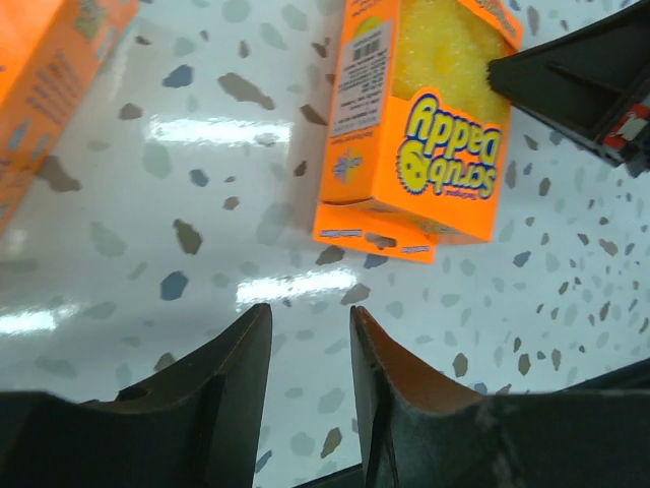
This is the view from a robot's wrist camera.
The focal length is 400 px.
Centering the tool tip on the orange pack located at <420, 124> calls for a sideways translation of 2 inches to the right.
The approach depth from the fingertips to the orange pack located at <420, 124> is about 4 inches.
